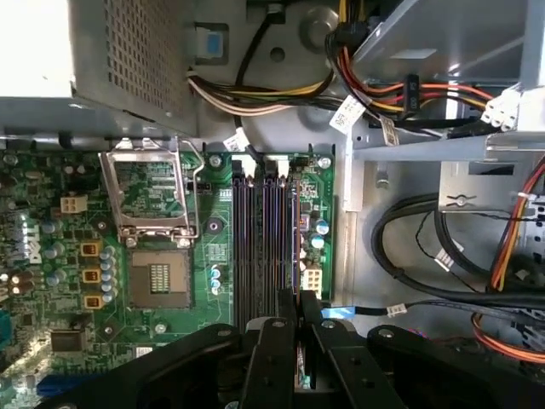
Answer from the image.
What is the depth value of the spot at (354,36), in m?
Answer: 0.158 m
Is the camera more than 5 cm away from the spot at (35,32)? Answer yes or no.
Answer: yes
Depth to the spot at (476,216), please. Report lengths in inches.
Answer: 9.7 in
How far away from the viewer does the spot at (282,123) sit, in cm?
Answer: 22.9 cm
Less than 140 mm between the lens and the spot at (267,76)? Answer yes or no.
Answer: no
